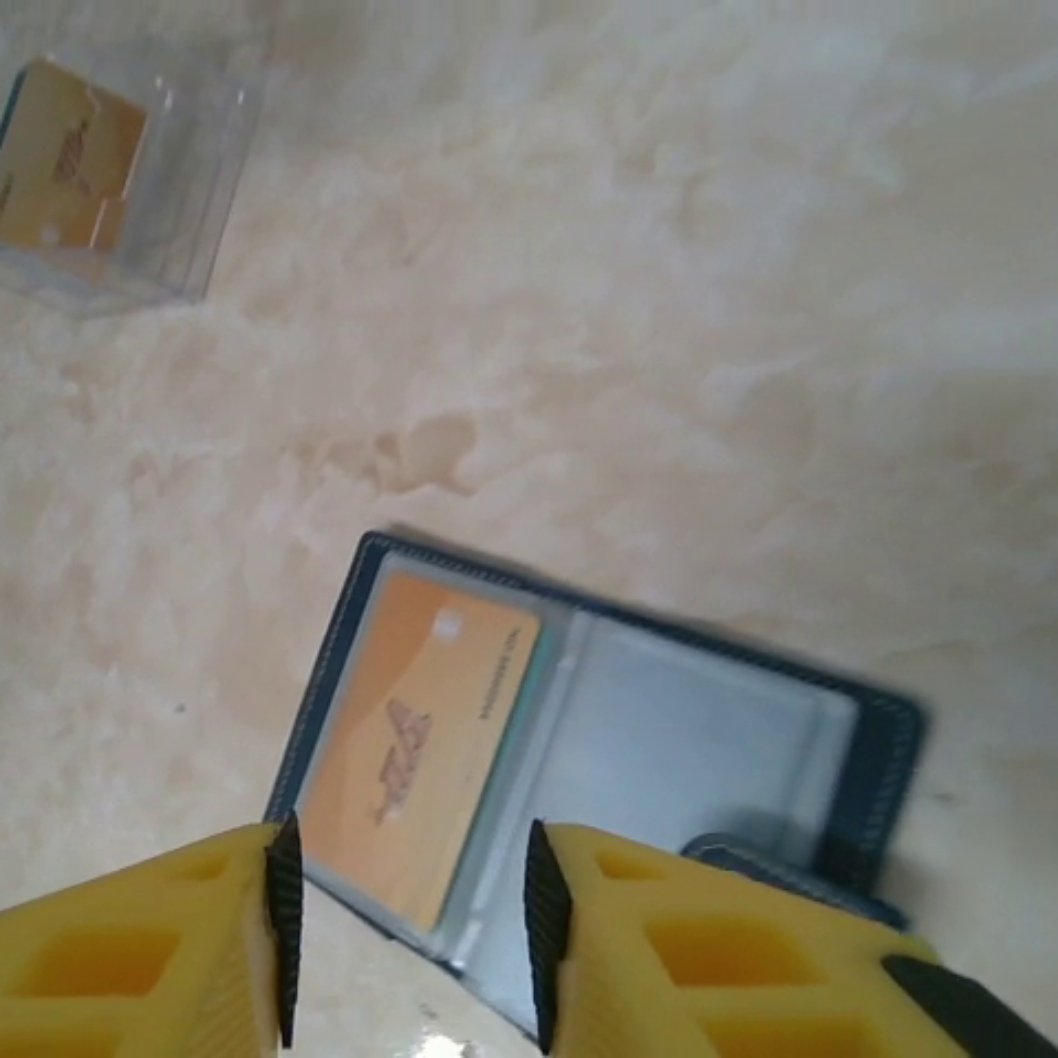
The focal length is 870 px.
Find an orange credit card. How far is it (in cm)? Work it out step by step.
Pixel: (411, 743)
Opposite edges: (359, 886), (464, 591)
Apparent size = √((464 - 359)² + (886 - 591)²) = 313 px
Physical size ≈ 8.6 cm
Depth = focal length · physical size / apparent size = 870 · 8.6 / 313 = 23.9 cm
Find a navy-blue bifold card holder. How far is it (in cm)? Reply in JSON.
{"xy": [660, 732], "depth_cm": 20.1}
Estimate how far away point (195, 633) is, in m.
0.32
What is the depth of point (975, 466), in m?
0.19
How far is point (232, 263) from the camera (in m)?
0.37
